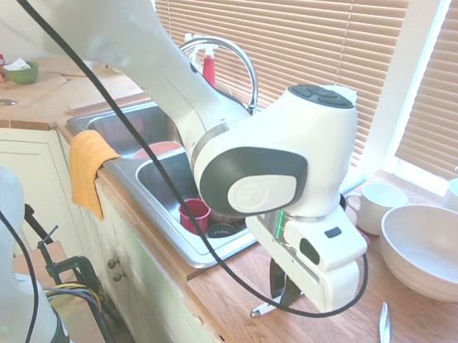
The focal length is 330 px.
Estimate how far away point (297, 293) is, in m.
0.484
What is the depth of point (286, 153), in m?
0.315
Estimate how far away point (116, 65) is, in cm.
32.2
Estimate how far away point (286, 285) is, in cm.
47.9
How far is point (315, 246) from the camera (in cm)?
36.3
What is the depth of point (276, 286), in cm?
51.0
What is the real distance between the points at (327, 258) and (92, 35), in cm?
30.5
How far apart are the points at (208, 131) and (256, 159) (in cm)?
7.3
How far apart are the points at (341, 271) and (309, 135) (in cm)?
16.3
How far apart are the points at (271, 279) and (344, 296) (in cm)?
14.9
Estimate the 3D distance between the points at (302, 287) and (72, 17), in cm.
38.6
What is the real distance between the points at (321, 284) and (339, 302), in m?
0.028
